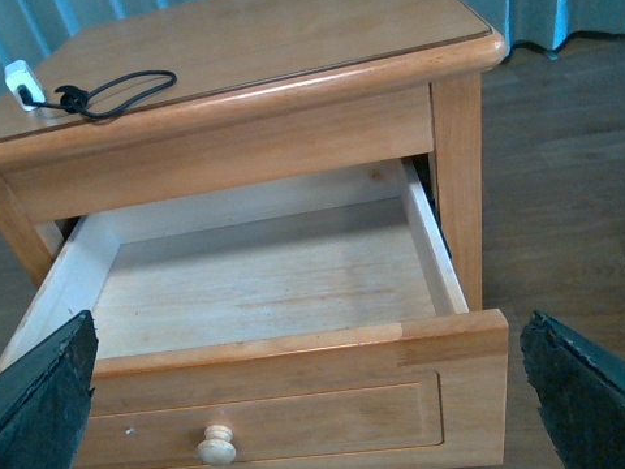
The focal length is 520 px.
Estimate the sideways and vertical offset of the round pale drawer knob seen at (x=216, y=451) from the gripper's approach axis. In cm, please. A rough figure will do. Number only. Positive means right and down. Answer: (-3, 22)
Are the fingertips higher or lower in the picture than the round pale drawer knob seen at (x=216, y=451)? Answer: higher
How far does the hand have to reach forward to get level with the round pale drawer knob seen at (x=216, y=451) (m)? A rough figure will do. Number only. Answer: 0.13
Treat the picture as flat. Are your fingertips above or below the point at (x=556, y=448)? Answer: above
